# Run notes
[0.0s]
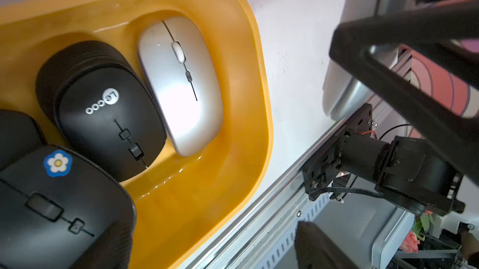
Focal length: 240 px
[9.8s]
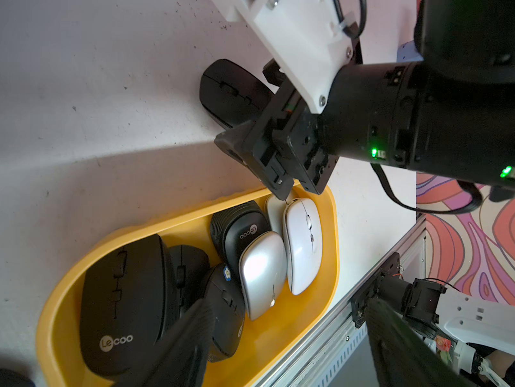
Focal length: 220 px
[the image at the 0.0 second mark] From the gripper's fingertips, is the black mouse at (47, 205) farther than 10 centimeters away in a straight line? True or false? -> false
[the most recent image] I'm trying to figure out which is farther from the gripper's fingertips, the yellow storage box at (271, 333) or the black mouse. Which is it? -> yellow storage box
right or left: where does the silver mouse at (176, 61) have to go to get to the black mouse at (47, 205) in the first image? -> left
